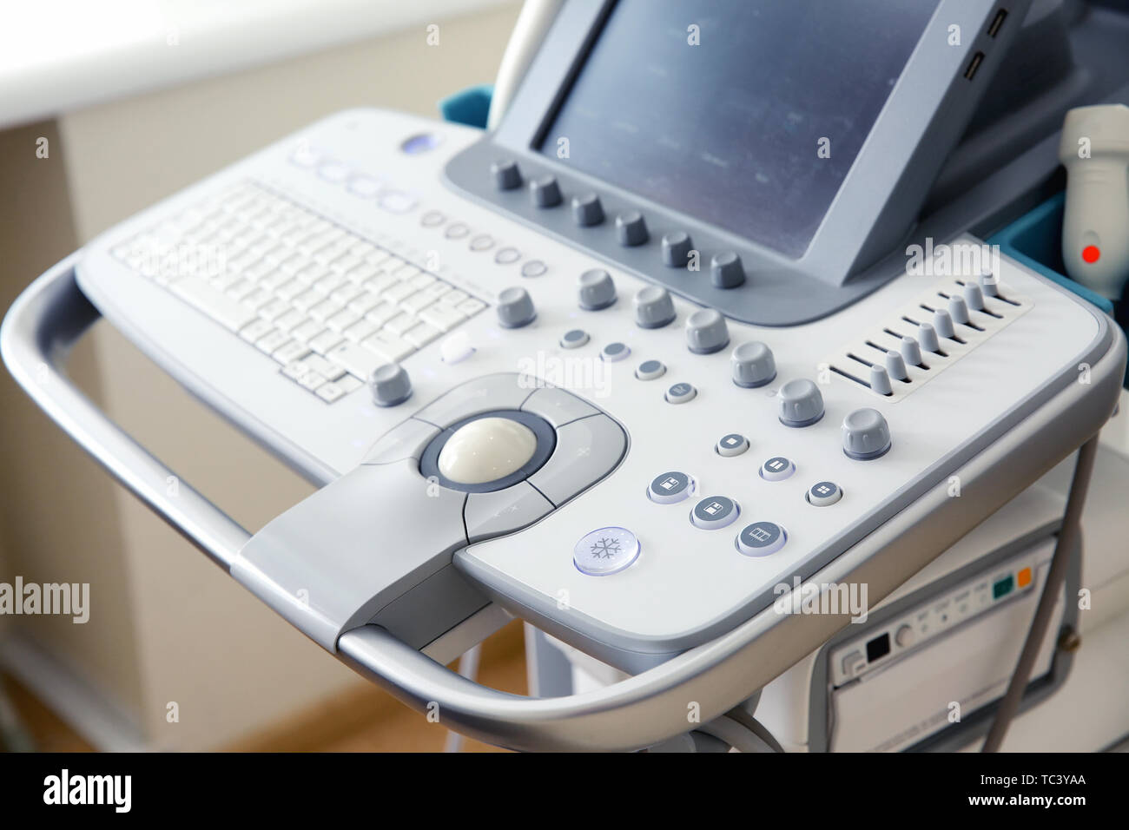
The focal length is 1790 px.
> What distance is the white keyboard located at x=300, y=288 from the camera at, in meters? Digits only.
1.305
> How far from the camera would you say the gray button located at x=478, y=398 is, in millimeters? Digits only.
1165
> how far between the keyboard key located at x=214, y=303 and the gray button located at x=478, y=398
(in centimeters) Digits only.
26.0
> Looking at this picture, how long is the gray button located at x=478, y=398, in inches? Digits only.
3.3
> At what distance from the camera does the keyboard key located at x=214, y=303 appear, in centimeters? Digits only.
131.4
